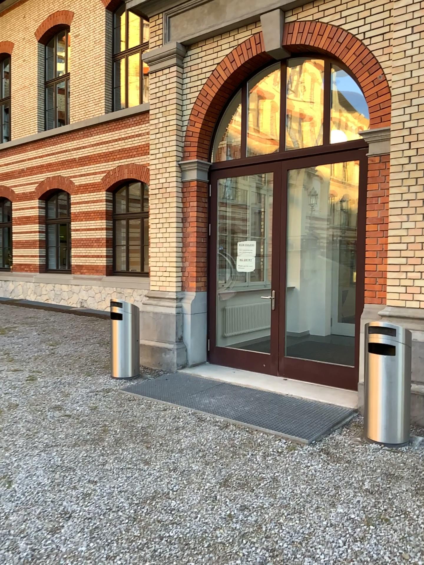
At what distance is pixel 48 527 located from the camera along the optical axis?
2.76 meters

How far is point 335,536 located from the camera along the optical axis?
8.83 ft

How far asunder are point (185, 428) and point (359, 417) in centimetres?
165

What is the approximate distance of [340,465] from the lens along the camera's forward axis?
3.54 meters

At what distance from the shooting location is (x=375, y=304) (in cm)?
483

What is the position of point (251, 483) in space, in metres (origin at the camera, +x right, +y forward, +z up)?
(0.29, 3.29, -1.46)

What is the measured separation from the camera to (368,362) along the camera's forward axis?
3996mm

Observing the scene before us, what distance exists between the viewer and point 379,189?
4.81m

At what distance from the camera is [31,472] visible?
3414 mm

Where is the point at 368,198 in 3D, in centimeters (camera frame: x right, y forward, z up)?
(165, 491, 82)

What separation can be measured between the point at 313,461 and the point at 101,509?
1.62m

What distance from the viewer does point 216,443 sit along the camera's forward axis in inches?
155

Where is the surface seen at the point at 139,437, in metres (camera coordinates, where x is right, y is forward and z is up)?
(-0.62, 4.05, -1.39)

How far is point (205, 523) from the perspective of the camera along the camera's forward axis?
2828 millimetres
